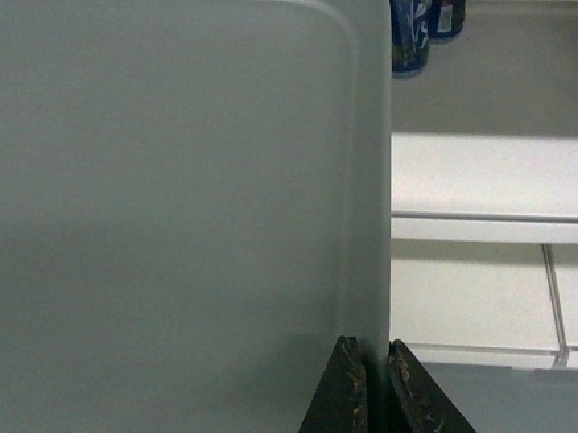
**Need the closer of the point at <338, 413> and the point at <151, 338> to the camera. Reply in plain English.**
Of the two, the point at <338, 413> and the point at <151, 338>, the one nearest the camera is the point at <338, 413>.

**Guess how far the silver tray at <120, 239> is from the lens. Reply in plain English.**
The camera is separated from the silver tray at <120, 239> by 12.4cm.

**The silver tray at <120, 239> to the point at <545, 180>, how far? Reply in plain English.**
From the silver tray at <120, 239> to the point at <545, 180> it is 56.2cm.

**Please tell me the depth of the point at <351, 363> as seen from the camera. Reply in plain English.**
The z-distance from the camera to the point at <351, 363> is 8.7cm.

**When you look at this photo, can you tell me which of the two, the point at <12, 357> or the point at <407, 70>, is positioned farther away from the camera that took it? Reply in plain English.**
Between the point at <12, 357> and the point at <407, 70>, the object deeper in the scene is the point at <407, 70>.

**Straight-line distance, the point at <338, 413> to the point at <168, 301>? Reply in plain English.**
Going straight from the point at <338, 413> to the point at <168, 301> covers 5.3cm.

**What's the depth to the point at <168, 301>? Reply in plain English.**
From the viewpoint of this photo, the point at <168, 301> is 11.5cm away.

